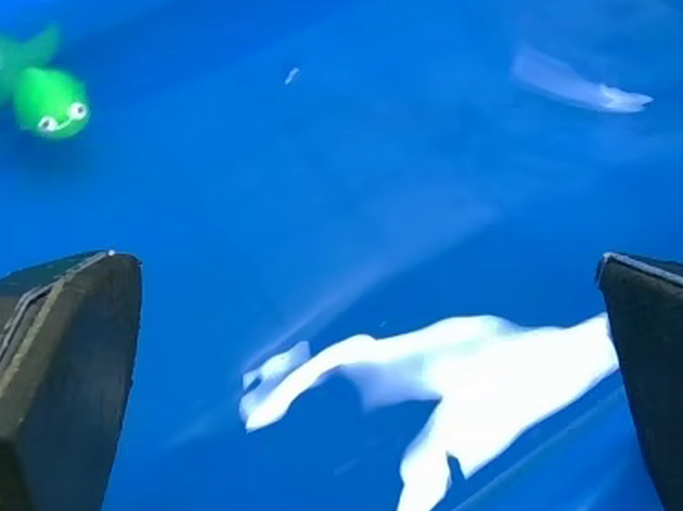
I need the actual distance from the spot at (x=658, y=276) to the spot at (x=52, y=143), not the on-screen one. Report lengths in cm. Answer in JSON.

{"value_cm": 14.2}

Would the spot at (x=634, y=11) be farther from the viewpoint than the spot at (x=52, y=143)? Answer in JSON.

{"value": true}

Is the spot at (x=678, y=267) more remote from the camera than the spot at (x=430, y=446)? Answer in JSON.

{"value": false}

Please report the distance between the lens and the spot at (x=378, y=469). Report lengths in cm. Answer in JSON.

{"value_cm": 14.3}

